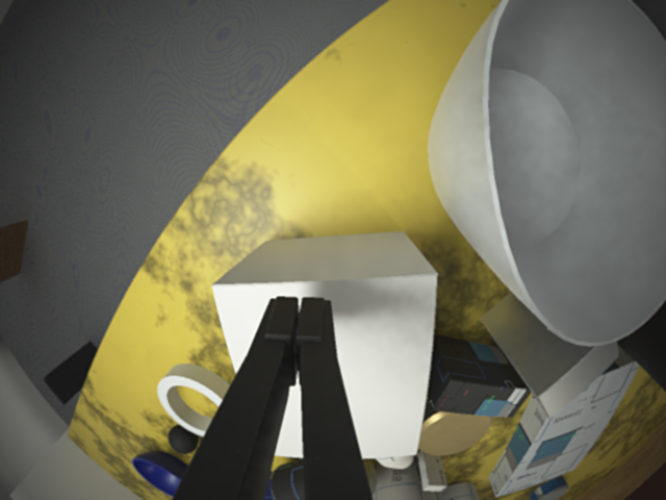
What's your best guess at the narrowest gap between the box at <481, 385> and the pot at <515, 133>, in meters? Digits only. 0.08
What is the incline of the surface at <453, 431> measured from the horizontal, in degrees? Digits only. 0
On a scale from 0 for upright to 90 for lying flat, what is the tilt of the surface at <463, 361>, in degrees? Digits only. 0
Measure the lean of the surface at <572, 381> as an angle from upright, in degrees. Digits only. 90
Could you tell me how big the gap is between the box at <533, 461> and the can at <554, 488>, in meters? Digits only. 0.10
